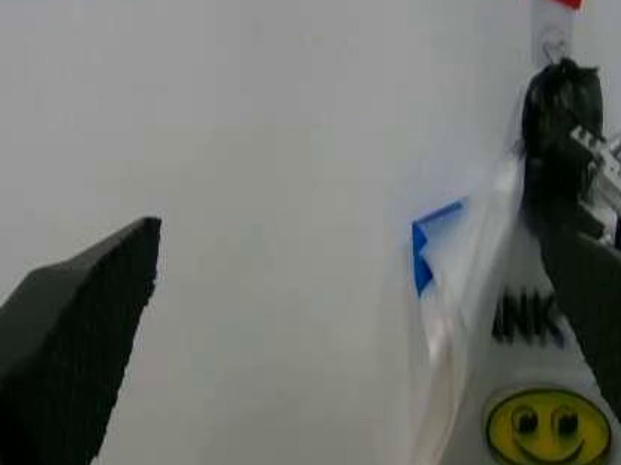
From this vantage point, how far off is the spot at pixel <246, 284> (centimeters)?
~45.8 centimeters
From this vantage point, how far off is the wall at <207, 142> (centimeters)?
~44.8 centimeters
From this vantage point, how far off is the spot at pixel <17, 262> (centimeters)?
~43.8 centimeters
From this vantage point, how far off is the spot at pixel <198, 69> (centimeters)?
~44.4 centimeters
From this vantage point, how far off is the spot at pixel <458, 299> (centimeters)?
~39.0 centimeters
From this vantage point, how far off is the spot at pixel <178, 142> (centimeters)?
~44.6 centimeters
